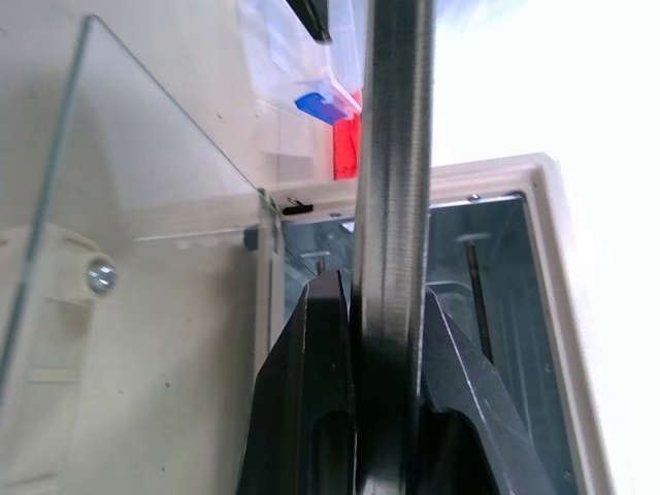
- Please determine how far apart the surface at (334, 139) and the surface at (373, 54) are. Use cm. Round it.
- Looks like 57 cm.
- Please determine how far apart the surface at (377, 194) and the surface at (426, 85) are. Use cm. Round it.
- Looks like 2 cm.
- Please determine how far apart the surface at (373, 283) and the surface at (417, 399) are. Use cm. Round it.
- Looks like 2 cm.
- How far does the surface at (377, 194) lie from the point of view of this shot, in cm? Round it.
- About 6 cm.
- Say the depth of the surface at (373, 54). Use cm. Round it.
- Its depth is about 6 cm.
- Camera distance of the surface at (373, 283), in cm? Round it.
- Around 6 cm.
